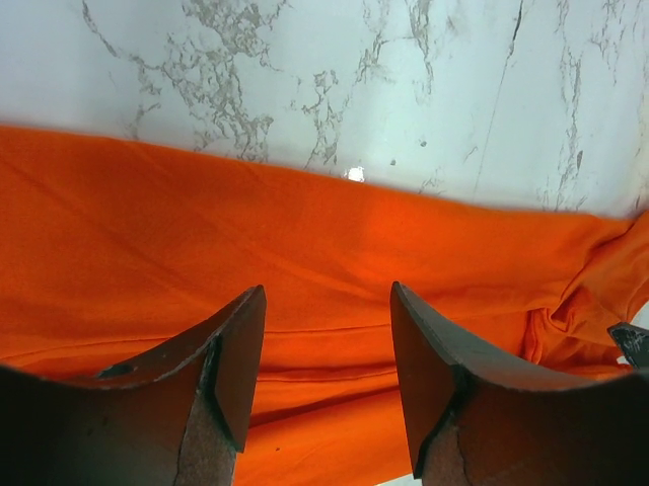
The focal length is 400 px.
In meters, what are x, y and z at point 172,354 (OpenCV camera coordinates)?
(-0.033, 0.023, 0.082)

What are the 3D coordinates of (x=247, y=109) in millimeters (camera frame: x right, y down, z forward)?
(-35, -57, 167)

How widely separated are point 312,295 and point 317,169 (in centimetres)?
6.4

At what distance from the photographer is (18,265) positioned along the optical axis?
13.8 centimetres

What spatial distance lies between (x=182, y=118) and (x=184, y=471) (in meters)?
0.13

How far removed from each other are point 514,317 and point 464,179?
13.8 cm

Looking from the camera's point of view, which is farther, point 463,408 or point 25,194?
point 25,194

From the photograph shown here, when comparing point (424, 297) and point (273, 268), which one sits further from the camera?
point (424, 297)

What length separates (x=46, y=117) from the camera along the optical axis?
0.437 ft

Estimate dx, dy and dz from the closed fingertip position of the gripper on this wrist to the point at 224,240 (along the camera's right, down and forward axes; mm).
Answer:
(-45, -20, 25)

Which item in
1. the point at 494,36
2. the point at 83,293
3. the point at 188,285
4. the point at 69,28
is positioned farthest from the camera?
the point at 494,36

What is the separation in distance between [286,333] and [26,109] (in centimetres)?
14.1

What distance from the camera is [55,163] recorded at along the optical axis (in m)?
0.13

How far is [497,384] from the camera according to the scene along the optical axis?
57 millimetres

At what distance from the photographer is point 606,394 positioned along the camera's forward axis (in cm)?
3.8

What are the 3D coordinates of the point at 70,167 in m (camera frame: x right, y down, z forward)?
(-0.090, -0.027, 0.137)

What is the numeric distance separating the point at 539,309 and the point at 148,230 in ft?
0.95

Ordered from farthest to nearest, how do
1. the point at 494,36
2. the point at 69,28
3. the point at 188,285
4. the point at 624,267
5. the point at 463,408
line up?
the point at 624,267 > the point at 494,36 > the point at 188,285 > the point at 69,28 > the point at 463,408

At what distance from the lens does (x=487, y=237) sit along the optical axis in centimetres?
26.5

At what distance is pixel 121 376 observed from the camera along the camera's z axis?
0.07m

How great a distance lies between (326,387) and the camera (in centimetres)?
22.6

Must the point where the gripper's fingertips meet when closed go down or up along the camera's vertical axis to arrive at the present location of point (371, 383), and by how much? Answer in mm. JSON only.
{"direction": "down", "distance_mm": 67}

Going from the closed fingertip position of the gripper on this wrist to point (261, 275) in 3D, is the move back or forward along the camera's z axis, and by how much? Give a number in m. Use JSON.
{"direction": "forward", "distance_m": 0.039}

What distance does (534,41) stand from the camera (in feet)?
0.79

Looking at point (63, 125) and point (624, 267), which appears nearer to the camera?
point (63, 125)

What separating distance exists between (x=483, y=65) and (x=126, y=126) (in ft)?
0.63

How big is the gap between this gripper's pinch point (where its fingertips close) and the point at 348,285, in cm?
6.8
